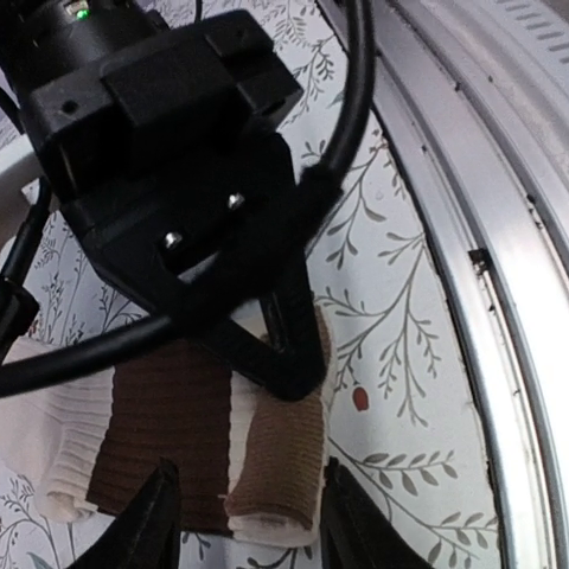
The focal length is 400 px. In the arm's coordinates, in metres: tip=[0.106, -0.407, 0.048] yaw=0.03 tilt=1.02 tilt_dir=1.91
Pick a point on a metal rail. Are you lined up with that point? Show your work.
Metal rail: pixel (515, 308)
Going straight down, the gripper lands at: (265, 483)
Error right in the image ≈ 0.080 m
Error up in the image ≈ 0.047 m
Image right, in the arm's axes = (cos(yaw), sin(yaw)) = (cos(0.03), sin(0.03)) = (1.000, 0.030)
Image up, in the arm's axes = (-sin(yaw), cos(yaw)) = (-0.030, 1.000)
Move = error right × image right + error up × image up = 0.080 × (1.000, 0.030) + 0.047 × (-0.030, 1.000) = (0.079, 0.049) m
New position = tip + move = (0.106, -0.407) + (0.079, 0.049) = (0.185, -0.358) m
Distance to move = √(0.079² + 0.049²) = 0.093 m
Lined up (within 0.02 m)? 0.093 ≥ 0.02, so no
